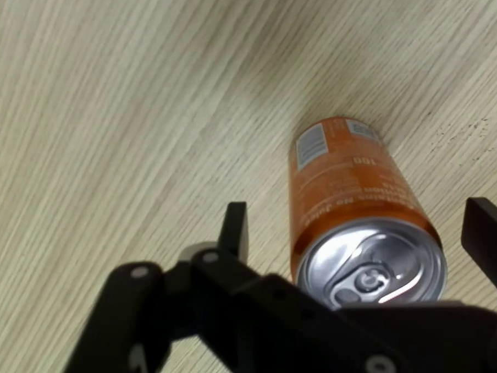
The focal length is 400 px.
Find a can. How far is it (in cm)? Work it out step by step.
Pixel: (368, 259)
Opposite edges: (290, 217), (419, 205)
Apparent size = √((419 − 290)² + (217 − 205)²) = 130 px
Actual size ≈ 5.0 cm
Distance = focal length × actual size / apparent size = 400 × 5.0 / 130 = 15.4 cm
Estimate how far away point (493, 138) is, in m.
0.229
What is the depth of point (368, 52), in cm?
21.0
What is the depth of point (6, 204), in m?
0.252
